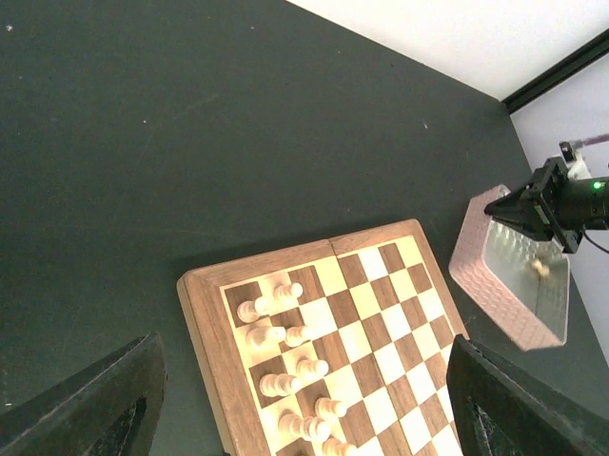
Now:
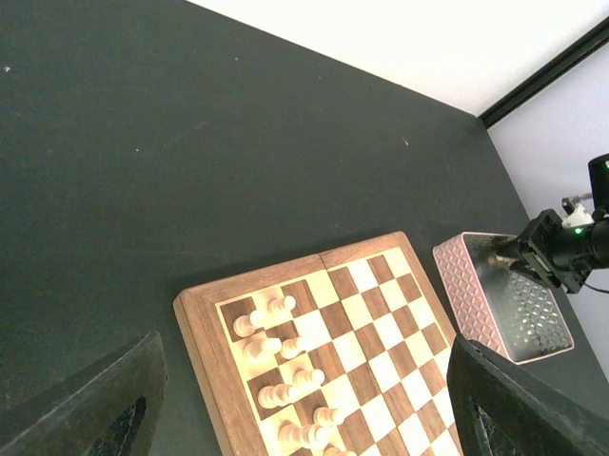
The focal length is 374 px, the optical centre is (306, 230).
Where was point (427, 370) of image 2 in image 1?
[433, 363]
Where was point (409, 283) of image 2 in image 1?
[420, 273]
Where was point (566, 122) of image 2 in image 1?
[596, 111]
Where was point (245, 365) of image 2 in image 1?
[248, 351]
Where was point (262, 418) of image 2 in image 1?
[262, 406]
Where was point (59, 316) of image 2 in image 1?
[59, 293]
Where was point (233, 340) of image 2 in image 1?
[236, 325]
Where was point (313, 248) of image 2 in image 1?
[323, 233]
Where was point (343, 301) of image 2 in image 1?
[352, 290]
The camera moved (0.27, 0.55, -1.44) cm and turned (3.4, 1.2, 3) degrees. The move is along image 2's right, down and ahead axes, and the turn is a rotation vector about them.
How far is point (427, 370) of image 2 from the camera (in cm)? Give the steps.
Same point in image 1: (433, 363)
Lens distortion: small
With the camera's turn undone = (433, 363) rotated by (-3.4, -1.2, -3) degrees = (435, 381)
Parallax in y = 381 - 370 = 11 px
Pixels from centre = 381 - 230 = 151 px
Depth = (focal length * move down - pixels from centre * move ahead) / parallax = (374 * 0.55 - 151 * (-1.44)) / 11 = (205.7 - (-217.44)) / 11 = 423.14 / 11 = 38.5 cm
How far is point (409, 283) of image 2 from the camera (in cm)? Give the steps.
Same point in image 1: (420, 273)
Lens distortion: small
With the camera's turn undone = (420, 273) rotated by (-3.4, -1.2, -3) degrees = (415, 289)
Parallax in x = 415 - 409 = 6 px, too small to triangulate
Depth by eye ≈ 42.6 cm
